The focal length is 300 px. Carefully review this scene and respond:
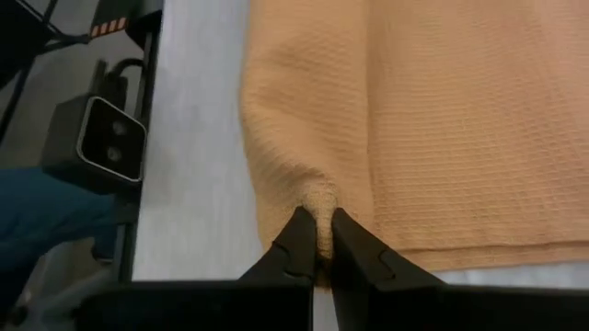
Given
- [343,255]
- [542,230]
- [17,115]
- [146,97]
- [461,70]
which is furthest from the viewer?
[17,115]

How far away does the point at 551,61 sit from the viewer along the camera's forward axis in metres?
0.146

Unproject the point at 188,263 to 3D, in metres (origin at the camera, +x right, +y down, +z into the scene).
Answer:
(-0.058, 0.053, 0.162)

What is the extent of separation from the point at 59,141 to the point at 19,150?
6.172ft

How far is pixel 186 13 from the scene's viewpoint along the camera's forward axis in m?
0.249

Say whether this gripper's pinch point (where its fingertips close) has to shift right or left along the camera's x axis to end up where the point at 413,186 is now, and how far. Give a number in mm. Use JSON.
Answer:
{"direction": "right", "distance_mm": 45}

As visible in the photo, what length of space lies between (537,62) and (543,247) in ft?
0.302

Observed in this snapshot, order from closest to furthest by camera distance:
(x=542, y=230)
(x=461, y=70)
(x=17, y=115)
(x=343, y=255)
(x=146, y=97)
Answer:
(x=343, y=255), (x=542, y=230), (x=461, y=70), (x=146, y=97), (x=17, y=115)

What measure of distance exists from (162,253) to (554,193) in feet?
0.638

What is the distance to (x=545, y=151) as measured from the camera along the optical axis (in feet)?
0.436

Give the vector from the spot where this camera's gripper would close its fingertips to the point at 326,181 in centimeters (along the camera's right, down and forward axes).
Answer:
(0.1, -1.3, 0.1)

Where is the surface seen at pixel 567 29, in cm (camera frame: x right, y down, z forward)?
(13.8, -6.9, 14.9)

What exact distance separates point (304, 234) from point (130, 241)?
0.144m

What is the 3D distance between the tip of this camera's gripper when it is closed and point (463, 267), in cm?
6.8

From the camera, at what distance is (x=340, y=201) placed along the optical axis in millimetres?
111

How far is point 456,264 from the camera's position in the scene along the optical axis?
12.7 cm

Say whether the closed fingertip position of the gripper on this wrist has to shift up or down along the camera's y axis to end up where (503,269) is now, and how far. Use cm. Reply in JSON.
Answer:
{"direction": "down", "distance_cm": 2.5}

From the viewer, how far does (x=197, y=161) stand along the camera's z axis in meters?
0.186

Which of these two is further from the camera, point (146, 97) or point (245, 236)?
point (146, 97)

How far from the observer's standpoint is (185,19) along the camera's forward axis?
245mm

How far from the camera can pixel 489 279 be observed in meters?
0.125

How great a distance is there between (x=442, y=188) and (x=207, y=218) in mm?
124

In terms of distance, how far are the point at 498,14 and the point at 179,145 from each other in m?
0.204

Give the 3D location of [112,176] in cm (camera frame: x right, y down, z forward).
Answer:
(-10.6, 0.6, 17.1)

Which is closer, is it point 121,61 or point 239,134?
point 239,134

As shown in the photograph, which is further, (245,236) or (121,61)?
(121,61)

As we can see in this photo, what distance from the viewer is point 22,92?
1719 mm
